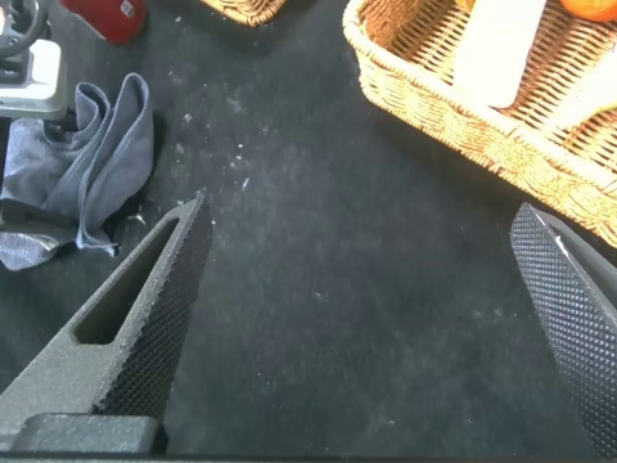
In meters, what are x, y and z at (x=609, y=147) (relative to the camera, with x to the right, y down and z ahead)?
(0.193, -0.054, 0.256)

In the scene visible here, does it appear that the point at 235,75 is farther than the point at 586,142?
Yes

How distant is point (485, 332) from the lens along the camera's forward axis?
257 mm

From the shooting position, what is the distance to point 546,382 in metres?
0.240

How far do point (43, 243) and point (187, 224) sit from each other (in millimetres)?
308

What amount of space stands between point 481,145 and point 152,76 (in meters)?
0.299

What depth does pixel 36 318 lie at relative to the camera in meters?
0.360

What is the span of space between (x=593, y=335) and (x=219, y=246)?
278mm

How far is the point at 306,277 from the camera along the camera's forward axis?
30.1 cm

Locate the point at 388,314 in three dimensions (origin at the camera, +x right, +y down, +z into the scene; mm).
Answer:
(54, 56, 277)

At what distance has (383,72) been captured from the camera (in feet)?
0.894

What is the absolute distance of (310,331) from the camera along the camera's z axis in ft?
0.953

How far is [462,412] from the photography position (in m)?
0.249

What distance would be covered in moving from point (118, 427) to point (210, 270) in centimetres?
26.6

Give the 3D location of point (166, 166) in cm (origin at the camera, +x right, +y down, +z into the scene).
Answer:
(-12.0, -5.5, 36.2)

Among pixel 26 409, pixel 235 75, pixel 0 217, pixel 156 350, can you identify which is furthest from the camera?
pixel 235 75

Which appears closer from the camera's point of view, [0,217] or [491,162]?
[491,162]

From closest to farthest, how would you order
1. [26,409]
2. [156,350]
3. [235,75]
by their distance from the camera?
[26,409] → [156,350] → [235,75]

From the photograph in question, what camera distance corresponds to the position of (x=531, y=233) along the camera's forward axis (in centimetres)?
11.3

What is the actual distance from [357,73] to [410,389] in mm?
238

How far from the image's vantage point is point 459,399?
25.1 cm

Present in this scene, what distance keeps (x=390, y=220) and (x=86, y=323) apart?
235 millimetres
